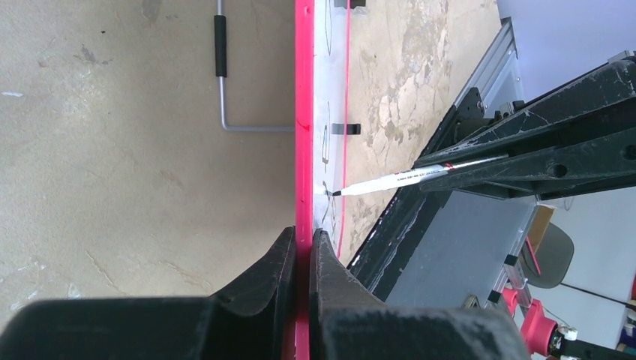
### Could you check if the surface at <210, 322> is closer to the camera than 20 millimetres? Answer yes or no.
No.

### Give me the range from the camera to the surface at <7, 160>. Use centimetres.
Approx. 21.4 centimetres.

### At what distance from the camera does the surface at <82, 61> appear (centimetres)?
Approx. 23.1 centimetres.

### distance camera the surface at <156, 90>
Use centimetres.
Approx. 26.5 centimetres.

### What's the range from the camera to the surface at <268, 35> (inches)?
Approx. 12.7 inches.

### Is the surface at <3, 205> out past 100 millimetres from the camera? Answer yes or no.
Yes.

